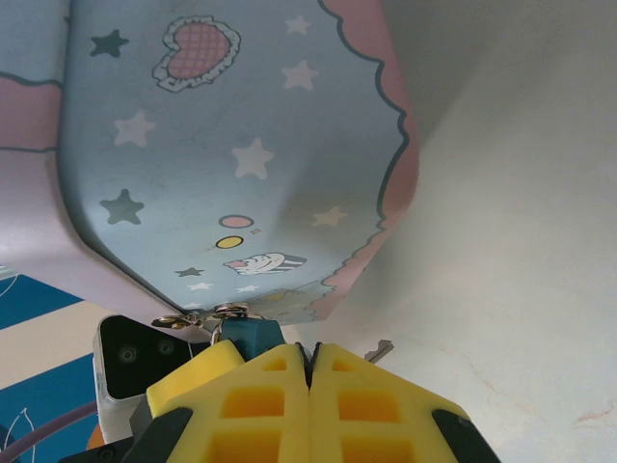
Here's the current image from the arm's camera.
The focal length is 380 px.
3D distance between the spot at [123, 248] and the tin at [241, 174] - 3 centimetres
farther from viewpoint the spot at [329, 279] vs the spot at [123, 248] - the spot at [329, 279]
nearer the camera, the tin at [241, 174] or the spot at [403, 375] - the tin at [241, 174]
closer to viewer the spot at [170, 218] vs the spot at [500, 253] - the spot at [170, 218]
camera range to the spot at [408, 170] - 7 centimetres
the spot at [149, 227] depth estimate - 7 centimetres
